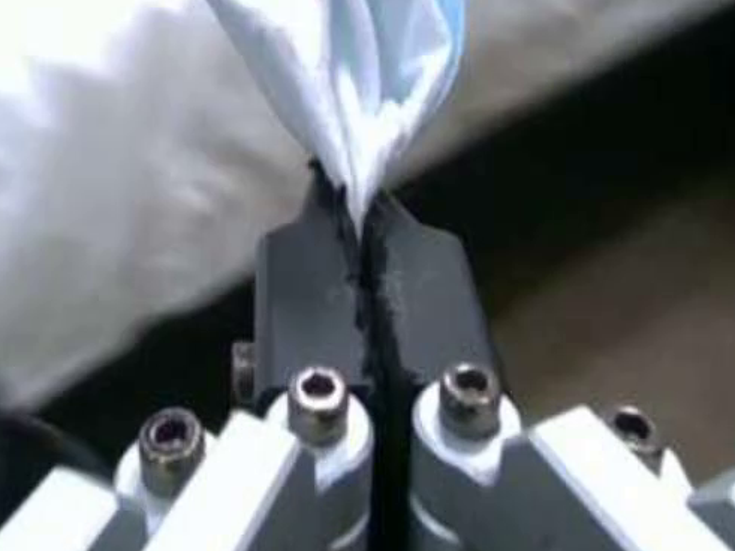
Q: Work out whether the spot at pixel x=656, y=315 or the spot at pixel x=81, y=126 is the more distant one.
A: The spot at pixel x=656, y=315 is deeper.
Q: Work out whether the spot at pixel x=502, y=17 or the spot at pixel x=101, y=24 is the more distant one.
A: The spot at pixel x=502, y=17 is deeper.
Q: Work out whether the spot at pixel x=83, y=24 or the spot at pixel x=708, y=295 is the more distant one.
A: The spot at pixel x=708, y=295 is deeper.
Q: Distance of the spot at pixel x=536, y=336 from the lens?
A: Estimated at 113.5 cm.
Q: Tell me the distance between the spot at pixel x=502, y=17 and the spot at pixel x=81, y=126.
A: 43.5 cm or so.
